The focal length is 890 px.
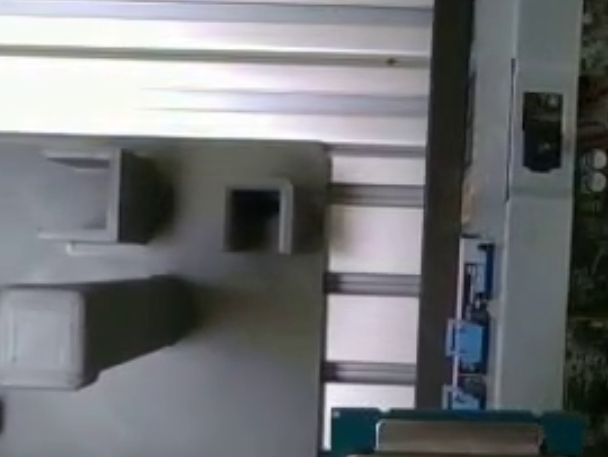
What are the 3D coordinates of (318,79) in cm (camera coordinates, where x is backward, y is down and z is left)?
(-39.9, -6.6, -0.7)

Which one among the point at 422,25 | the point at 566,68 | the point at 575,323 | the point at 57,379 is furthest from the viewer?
the point at 422,25

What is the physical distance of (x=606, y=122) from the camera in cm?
36.1

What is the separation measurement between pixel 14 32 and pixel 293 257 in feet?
0.530

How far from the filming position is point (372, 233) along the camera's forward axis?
1.292ft

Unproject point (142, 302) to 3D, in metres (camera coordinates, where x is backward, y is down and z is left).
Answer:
(-0.340, 0.028, 0.060)

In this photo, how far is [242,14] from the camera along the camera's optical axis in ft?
1.324

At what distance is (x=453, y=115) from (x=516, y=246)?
16.3cm

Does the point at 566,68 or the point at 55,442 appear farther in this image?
the point at 55,442

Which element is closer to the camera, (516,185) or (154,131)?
(516,185)

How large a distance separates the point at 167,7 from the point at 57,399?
0.180 m

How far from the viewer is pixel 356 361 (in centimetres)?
39.3

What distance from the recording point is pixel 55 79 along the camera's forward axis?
0.412 metres

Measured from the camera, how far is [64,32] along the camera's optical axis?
41.2 cm

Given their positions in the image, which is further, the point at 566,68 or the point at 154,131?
the point at 154,131

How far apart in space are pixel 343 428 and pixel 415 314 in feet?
0.761

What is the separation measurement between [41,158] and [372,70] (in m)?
0.151

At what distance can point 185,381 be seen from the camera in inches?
15.55

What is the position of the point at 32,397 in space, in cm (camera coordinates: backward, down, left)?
(-40.2, 7.5, 11.9)

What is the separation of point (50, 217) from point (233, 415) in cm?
11.9

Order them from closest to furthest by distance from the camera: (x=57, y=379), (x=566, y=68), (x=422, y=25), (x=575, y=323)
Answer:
(x=566, y=68) → (x=57, y=379) → (x=575, y=323) → (x=422, y=25)

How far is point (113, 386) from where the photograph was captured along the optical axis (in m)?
0.398

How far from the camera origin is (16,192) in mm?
406
